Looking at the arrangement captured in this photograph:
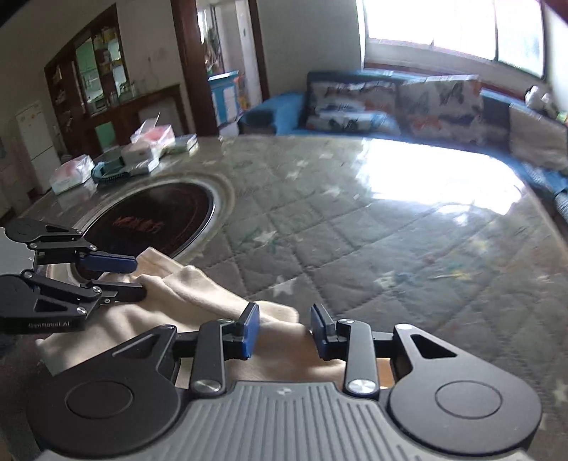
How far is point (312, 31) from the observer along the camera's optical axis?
58.53 inches

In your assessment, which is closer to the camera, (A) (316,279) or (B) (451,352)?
(B) (451,352)

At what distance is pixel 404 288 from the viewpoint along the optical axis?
208 mm

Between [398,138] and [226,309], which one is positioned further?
[398,138]

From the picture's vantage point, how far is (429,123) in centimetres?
142.0

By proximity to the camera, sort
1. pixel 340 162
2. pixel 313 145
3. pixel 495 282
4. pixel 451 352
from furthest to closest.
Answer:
pixel 313 145, pixel 340 162, pixel 495 282, pixel 451 352

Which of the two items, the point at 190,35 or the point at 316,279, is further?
the point at 190,35

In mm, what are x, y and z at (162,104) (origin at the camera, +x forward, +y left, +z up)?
(2123, 1222, 1405)

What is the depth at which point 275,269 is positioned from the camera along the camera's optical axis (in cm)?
24.2

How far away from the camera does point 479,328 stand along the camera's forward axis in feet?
0.538

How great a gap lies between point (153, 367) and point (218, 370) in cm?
1.9

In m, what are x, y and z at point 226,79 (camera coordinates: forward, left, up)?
(2.835, 0.766, 2.152)

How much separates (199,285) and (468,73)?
2822 mm

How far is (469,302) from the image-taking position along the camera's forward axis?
18.5cm

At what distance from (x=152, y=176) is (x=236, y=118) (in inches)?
134.77

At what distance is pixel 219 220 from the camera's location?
31.4 centimetres

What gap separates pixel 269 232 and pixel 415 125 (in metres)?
1.672

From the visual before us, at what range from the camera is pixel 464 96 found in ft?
4.068

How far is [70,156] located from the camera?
298.8cm

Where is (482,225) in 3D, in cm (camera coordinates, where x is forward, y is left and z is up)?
(25.7, -24.1, 2.6)

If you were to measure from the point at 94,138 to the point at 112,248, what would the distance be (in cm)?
395.5

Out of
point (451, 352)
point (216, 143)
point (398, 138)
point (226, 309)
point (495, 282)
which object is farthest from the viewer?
point (398, 138)

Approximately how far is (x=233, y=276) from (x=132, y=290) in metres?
0.096
